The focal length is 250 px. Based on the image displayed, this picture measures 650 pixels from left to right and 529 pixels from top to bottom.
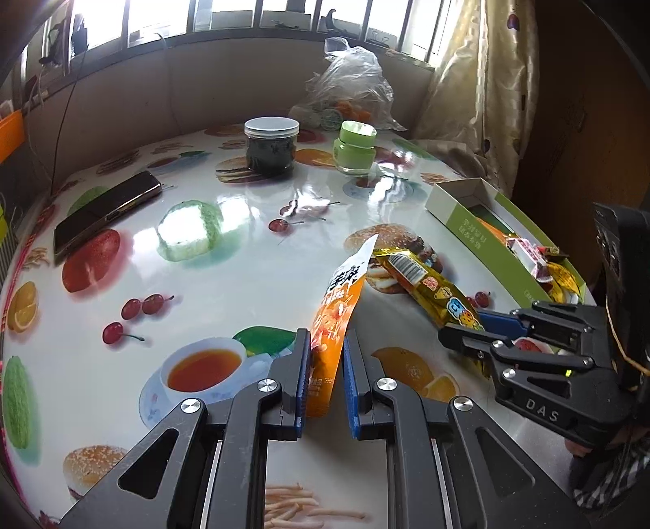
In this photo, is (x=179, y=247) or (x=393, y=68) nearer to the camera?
(x=179, y=247)

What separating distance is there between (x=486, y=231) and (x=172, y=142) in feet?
1.660

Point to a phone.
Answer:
(107, 211)

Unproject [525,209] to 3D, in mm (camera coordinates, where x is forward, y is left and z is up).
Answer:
(763, -840, 266)

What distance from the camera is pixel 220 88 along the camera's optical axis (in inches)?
14.79

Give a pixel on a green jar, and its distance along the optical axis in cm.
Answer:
[354,149], 29.3 cm

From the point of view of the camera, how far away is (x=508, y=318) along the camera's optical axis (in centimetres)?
14.0

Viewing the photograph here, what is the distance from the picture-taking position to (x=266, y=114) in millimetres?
468

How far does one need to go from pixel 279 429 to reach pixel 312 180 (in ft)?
0.925

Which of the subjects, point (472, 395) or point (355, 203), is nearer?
point (472, 395)

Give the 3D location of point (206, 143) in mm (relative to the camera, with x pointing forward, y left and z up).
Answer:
(349, 197, 219)

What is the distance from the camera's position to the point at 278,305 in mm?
175

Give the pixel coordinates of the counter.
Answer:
(244, 261)

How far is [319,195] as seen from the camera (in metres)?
0.273

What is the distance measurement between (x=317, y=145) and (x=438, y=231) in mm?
245

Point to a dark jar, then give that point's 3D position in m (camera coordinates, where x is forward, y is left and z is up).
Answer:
(271,147), at (0.274, 0.063, 0.154)

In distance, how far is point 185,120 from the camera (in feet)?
1.250

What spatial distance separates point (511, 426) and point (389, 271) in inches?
6.60

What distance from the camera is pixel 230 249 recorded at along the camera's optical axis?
20.2cm

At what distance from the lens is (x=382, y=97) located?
1.287 ft

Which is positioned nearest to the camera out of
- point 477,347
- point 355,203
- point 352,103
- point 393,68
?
point 477,347
